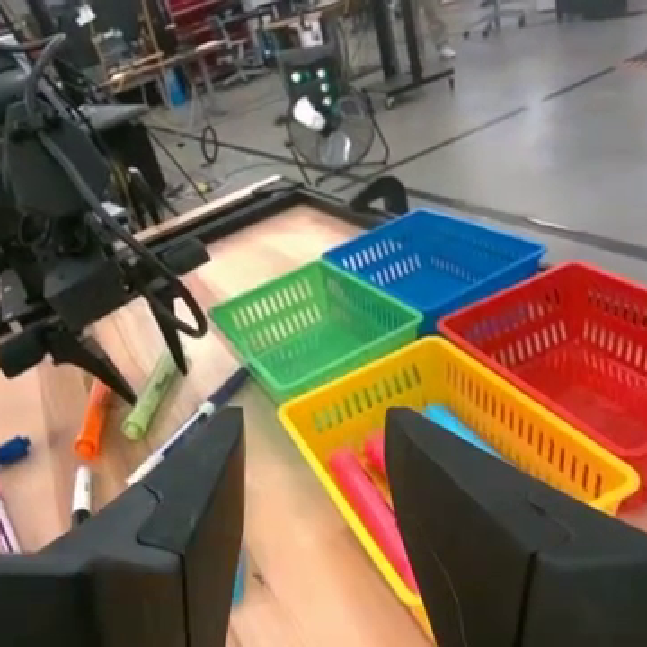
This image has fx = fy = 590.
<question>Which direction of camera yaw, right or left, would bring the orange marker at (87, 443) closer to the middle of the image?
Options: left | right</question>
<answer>left</answer>
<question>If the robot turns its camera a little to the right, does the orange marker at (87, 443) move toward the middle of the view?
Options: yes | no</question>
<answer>no</answer>
